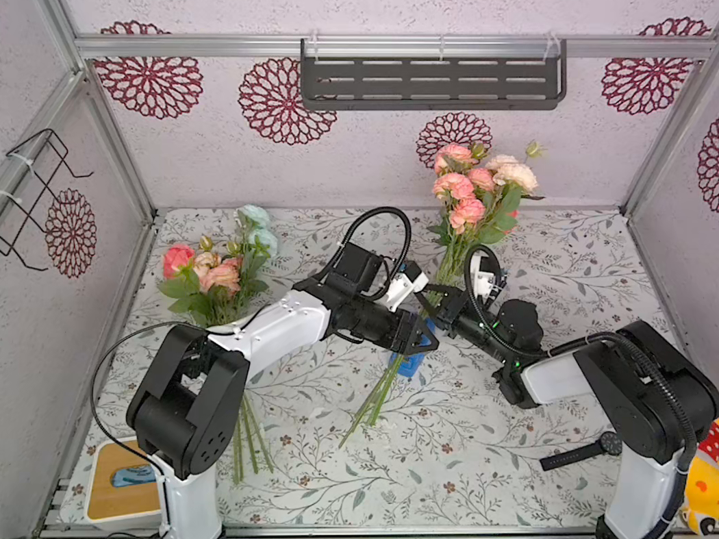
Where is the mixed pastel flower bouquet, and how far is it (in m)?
(213, 283), 1.009 m
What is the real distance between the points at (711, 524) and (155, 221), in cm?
125.0
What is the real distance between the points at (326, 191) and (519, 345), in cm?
66.4
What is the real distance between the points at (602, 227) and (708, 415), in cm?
75.1
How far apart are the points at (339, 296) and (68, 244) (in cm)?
59.6
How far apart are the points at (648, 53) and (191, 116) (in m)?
0.92
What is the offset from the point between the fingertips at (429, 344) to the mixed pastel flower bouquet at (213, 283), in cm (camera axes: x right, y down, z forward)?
-41.0, -9.6, 14.4
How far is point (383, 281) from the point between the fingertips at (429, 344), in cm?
14.3
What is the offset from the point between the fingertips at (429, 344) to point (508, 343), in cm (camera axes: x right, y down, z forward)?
10.3, -2.1, -11.4
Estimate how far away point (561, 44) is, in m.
0.93
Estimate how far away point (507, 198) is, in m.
0.90
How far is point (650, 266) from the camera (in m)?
1.20
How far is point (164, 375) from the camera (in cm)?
51.1
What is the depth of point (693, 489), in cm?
76.6
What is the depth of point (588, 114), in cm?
108.7
